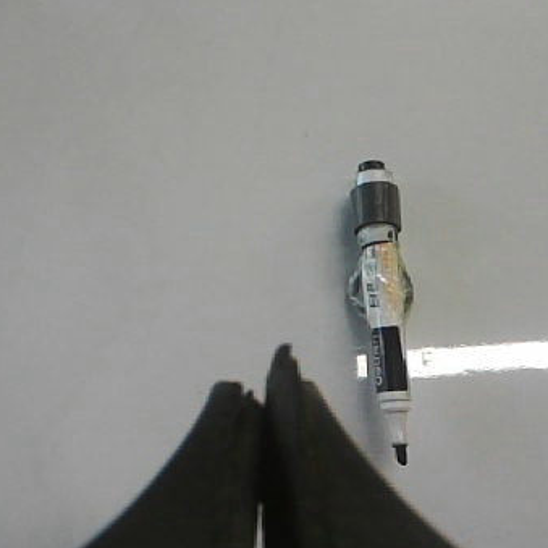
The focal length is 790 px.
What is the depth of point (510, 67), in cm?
40.1
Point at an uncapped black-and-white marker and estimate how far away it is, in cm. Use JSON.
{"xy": [380, 311], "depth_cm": 35.6}
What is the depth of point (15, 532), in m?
0.369
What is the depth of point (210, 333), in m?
0.382
